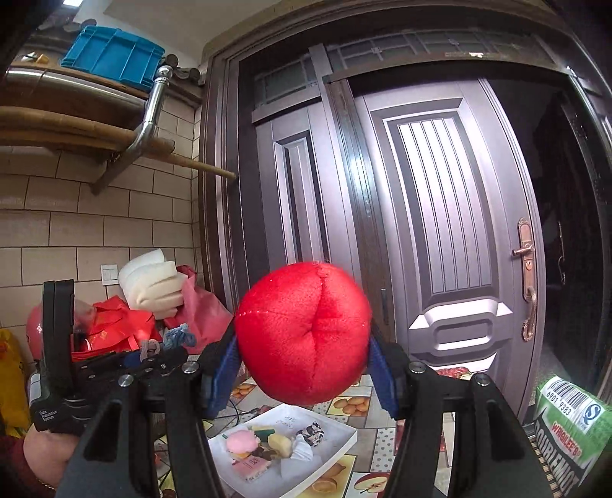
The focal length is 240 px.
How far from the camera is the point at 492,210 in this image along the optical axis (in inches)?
29.35

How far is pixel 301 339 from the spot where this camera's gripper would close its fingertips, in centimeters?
4.1

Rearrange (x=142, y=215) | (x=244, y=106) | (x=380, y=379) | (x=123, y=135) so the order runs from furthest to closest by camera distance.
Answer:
(x=244, y=106), (x=142, y=215), (x=123, y=135), (x=380, y=379)

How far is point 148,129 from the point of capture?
0.47 meters

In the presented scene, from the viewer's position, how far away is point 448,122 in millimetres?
798

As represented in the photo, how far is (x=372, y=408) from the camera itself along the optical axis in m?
0.56

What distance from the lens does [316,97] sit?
102.2cm

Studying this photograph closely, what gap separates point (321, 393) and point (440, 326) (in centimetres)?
99.1

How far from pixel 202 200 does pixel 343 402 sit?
3.558 ft

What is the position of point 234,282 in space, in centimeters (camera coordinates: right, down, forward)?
(-32.2, 11.0, 107.0)

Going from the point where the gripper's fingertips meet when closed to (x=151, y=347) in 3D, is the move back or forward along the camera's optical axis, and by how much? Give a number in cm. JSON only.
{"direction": "forward", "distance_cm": 5.9}

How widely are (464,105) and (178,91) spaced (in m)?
1.59

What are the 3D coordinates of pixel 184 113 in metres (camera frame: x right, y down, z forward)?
(-0.756, -0.922, 1.143)

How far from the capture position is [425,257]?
2.925ft

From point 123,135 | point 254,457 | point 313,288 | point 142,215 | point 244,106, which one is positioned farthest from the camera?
point 244,106

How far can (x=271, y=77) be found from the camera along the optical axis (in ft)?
3.88

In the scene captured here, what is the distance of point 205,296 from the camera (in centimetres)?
83.8

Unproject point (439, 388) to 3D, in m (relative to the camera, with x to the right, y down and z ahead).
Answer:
(0.045, 0.043, 0.060)

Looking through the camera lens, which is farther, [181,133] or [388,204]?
[181,133]

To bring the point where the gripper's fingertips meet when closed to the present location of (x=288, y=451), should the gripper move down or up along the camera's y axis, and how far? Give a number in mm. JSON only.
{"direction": "down", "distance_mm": 380}

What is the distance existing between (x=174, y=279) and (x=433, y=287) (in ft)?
3.35

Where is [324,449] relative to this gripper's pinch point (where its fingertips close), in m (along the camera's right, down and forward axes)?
(0.047, 0.402, 0.284)

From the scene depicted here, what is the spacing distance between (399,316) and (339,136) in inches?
32.48

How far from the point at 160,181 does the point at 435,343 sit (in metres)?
1.53

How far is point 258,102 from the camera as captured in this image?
1210mm

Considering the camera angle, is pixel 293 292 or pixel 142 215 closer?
pixel 293 292
